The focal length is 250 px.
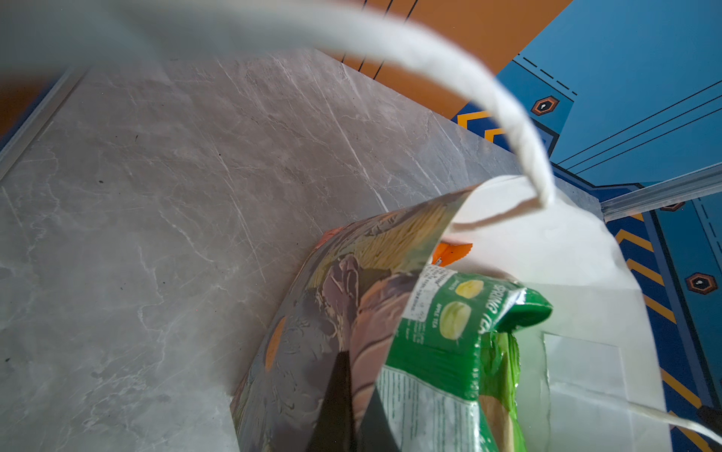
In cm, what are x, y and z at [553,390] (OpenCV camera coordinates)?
(15.1, 11.9, 19.0)

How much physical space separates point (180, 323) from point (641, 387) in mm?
396

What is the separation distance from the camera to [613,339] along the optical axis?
7.01 inches

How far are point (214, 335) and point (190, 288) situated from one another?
57 millimetres

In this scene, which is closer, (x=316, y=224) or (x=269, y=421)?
(x=269, y=421)

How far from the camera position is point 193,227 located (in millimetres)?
308

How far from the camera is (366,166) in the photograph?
0.440 metres

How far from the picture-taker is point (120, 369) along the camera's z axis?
0.246m

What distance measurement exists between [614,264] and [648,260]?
83.7cm

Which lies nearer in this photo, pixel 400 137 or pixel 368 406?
pixel 368 406

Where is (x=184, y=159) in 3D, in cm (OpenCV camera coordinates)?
(-22.0, -7.6, 32.8)

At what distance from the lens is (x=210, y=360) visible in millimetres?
274

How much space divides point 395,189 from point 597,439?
1.146 feet

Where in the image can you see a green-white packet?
(441, 344)

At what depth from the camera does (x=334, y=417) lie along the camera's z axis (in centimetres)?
6.5

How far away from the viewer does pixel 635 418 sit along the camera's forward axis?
0.168 m

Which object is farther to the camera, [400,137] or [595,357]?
[400,137]

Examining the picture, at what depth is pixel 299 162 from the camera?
39.1 cm
